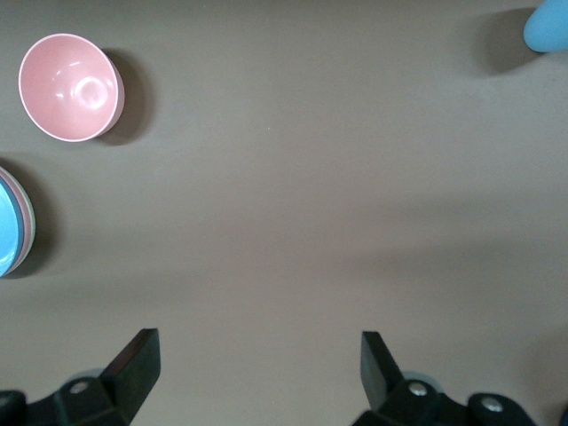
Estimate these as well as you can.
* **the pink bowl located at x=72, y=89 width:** 140 millimetres.
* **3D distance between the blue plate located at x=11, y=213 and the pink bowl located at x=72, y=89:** 207 millimetres.
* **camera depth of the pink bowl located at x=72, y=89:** 490 millimetres.
